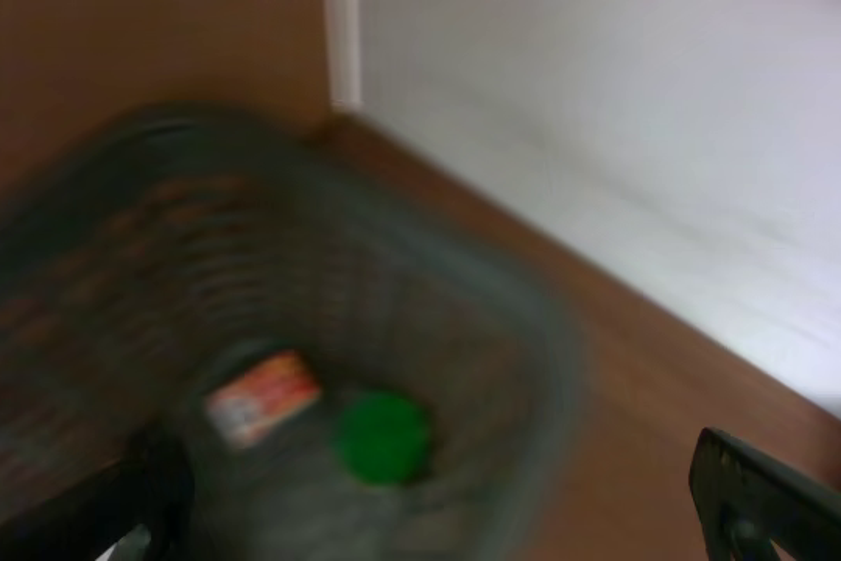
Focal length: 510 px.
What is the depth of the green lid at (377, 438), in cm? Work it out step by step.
Actual size: about 7.2 cm
Edge pixels: (335, 438), (429, 438)
Apparent size = 429 - 335 = 94 px
Depth = focal length * actual size / apparent size = 510 * 7.2 / 94 = 39.1 cm
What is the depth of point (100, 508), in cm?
7.1
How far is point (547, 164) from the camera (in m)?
0.600
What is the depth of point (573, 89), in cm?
51.7
